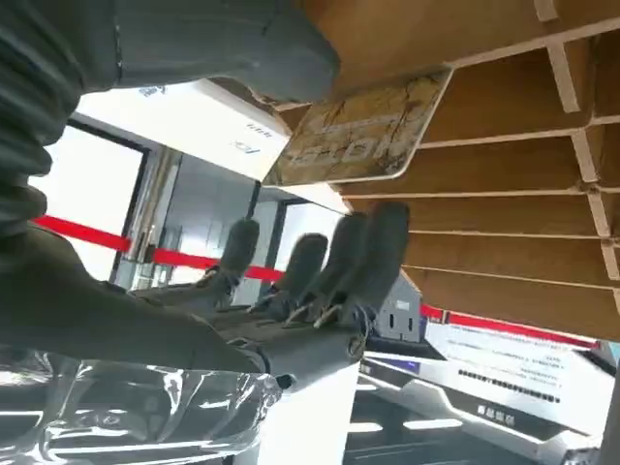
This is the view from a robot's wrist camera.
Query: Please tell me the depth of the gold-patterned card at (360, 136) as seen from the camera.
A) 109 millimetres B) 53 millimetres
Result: A) 109 millimetres
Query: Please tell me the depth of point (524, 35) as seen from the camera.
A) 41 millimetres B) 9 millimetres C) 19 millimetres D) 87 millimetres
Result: D) 87 millimetres
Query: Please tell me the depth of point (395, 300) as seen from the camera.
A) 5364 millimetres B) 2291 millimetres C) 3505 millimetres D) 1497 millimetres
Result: D) 1497 millimetres
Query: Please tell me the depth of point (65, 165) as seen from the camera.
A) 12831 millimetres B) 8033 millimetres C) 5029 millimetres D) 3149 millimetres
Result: D) 3149 millimetres
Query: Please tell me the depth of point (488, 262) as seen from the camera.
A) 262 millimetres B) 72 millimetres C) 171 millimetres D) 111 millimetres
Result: C) 171 millimetres
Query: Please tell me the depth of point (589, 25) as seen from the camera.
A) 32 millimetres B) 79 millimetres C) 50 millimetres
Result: B) 79 millimetres
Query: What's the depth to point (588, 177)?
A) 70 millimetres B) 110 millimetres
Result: B) 110 millimetres
